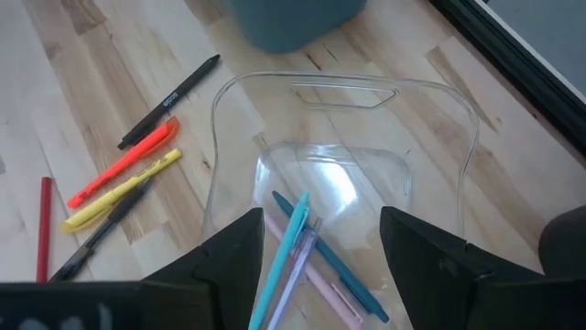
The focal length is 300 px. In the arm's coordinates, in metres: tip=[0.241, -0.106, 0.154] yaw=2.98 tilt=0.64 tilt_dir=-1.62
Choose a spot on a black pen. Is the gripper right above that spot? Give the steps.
Black pen: at (145, 126)
Going straight down, the gripper lands at: (321, 238)
Offset right in the picture ≈ -0.182 m
Offset up in the picture ≈ 0.115 m
Picture right, in the arm's axes = (cos(yaw), sin(yaw)) = (cos(2.98), sin(2.98)) = (-0.987, 0.161)
Picture up, in the arm's axes = (-sin(yaw), cos(yaw)) = (-0.161, -0.987)
Move = offset right × picture right + offset up × picture up = -0.182 × (-0.987, 0.161) + 0.115 × (-0.161, -0.987) = (0.161, -0.143) m
Target = tip + move = (0.241, -0.106) + (0.161, -0.143) = (0.402, -0.249) m
Length of the move = √(0.161² + (-0.143)²) = 0.215 m
Lined up (within 0.02 m)? 0.215 ≥ 0.02, so no
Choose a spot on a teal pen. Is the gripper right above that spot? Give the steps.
Teal pen: at (349, 279)
Going straight down, the gripper lands at: (321, 238)
Offset right in the picture ≈ 0.023 m
Offset up in the picture ≈ -0.034 m
Picture right, in the arm's axes = (cos(yaw), sin(yaw)) = (cos(2.98), sin(2.98)) = (-0.987, 0.161)
Picture up, in the arm's axes = (-sin(yaw), cos(yaw)) = (-0.161, -0.987)
Move = offset right × picture right + offset up × picture up = 0.023 × (-0.987, 0.161) + (-0.034) × (-0.161, -0.987) = (-0.017, 0.037) m
Target = tip + move = (0.241, -0.106) + (-0.017, 0.037) = (0.224, -0.069) m
Length of the move = √((-0.017)² + 0.037²) = 0.041 m
Lined up (within 0.02 m)? 0.041 ≥ 0.02, so no
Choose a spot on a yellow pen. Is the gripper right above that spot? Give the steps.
Yellow pen: at (86, 216)
Going straight down, the gripper lands at: (321, 238)
Offset right in the picture ≈ -0.227 m
Offset up in the picture ≈ 0.021 m
Picture right, in the arm's axes = (cos(yaw), sin(yaw)) = (cos(2.98), sin(2.98)) = (-0.987, 0.161)
Picture up, in the arm's axes = (-sin(yaw), cos(yaw)) = (-0.161, -0.987)
Move = offset right × picture right + offset up × picture up = -0.227 × (-0.987, 0.161) + 0.021 × (-0.161, -0.987) = (0.221, -0.057) m
Target = tip + move = (0.241, -0.106) + (0.221, -0.057) = (0.462, -0.163) m
Length of the move = √(0.221² + (-0.057)²) = 0.228 m
Lined up (within 0.02 m)? 0.228 ≥ 0.02, so no
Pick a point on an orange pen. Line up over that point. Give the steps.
Orange pen: at (159, 137)
Going straight down, the gripper lands at: (321, 238)
Offset right in the picture ≈ -0.163 m
Offset up in the picture ≈ 0.102 m
Picture right, in the arm's axes = (cos(yaw), sin(yaw)) = (cos(2.98), sin(2.98)) = (-0.987, 0.161)
Picture up, in the arm's axes = (-sin(yaw), cos(yaw)) = (-0.161, -0.987)
Move = offset right × picture right + offset up × picture up = -0.163 × (-0.987, 0.161) + 0.102 × (-0.161, -0.987) = (0.144, -0.127) m
Target = tip + move = (0.241, -0.106) + (0.144, -0.127) = (0.385, -0.233) m
Length of the move = √(0.144² + (-0.127)²) = 0.192 m
Already lined up (within 0.02 m)? 0.192 ≥ 0.02, so no
